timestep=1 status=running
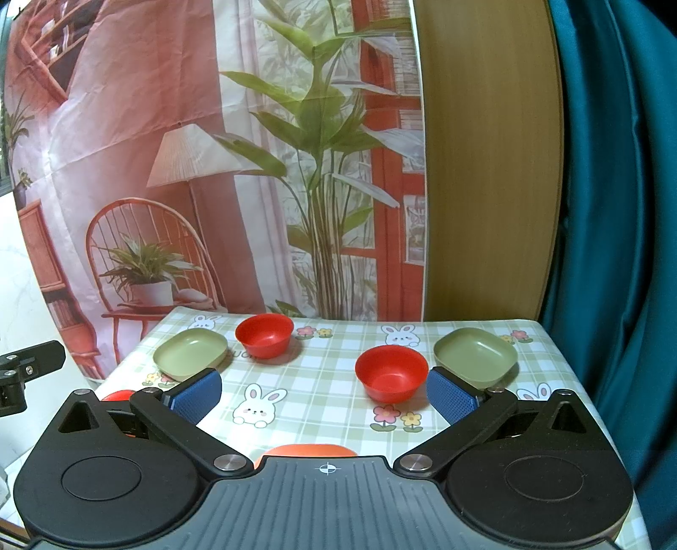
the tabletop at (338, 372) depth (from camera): 57.3 centimeters
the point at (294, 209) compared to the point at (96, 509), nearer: the point at (96, 509)
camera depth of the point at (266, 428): 46.3 centimeters
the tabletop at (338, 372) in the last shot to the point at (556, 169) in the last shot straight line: 63.3 centimeters
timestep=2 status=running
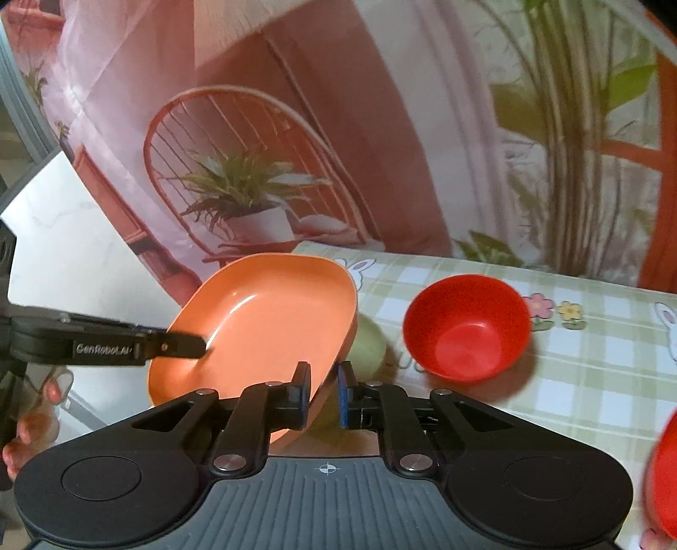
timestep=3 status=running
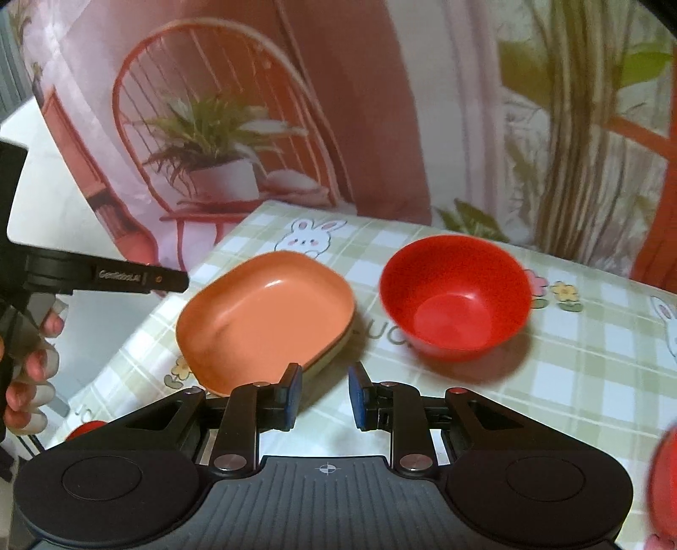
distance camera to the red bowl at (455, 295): 27.0 centimeters
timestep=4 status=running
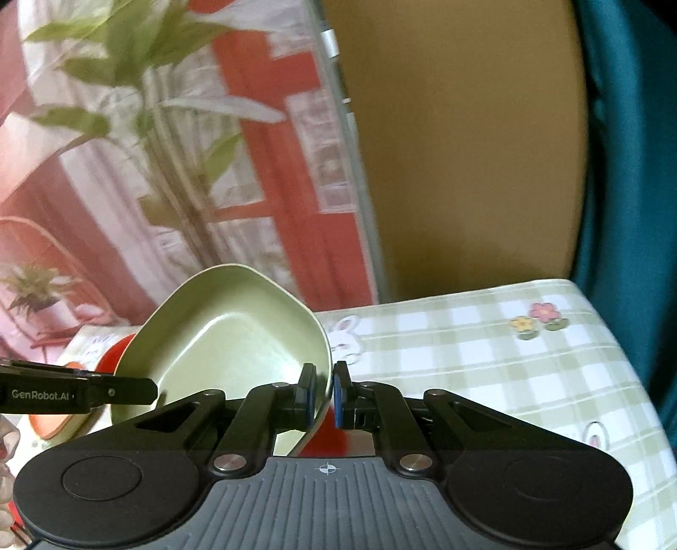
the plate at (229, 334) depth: 19.3 centimeters
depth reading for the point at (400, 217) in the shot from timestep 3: 43.0 centimeters
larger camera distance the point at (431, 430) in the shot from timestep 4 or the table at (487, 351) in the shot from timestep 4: the table at (487, 351) in the shot from timestep 4
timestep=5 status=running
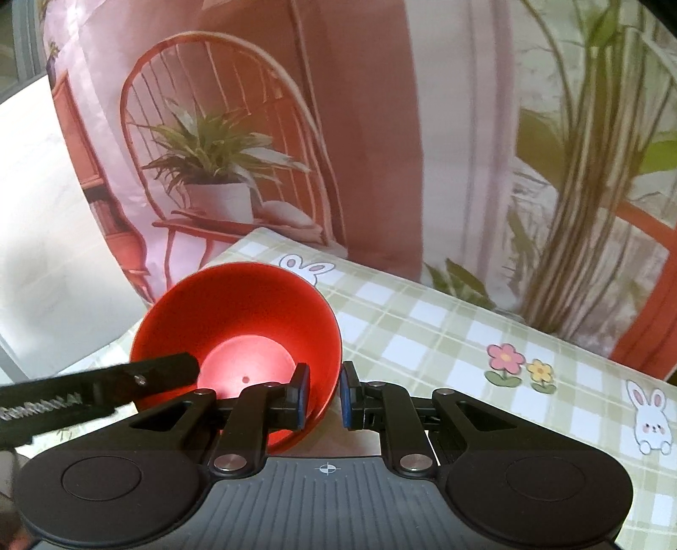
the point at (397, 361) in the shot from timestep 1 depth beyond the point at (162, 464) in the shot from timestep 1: 49.0 centimeters
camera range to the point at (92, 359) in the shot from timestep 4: 47.0 centimeters
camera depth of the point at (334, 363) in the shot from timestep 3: 26.0 centimeters
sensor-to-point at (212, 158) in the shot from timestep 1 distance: 60.9 centimeters
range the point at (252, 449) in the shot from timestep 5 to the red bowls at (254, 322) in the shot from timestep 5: 13.9 centimeters
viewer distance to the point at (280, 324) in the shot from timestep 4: 18.0 centimeters
